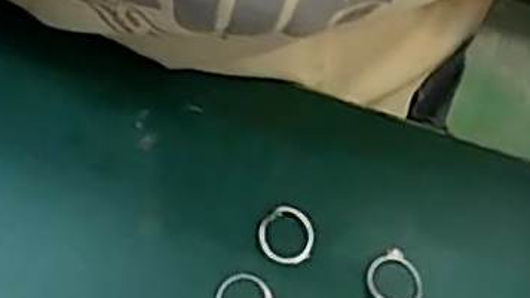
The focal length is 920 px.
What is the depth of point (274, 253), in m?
0.36
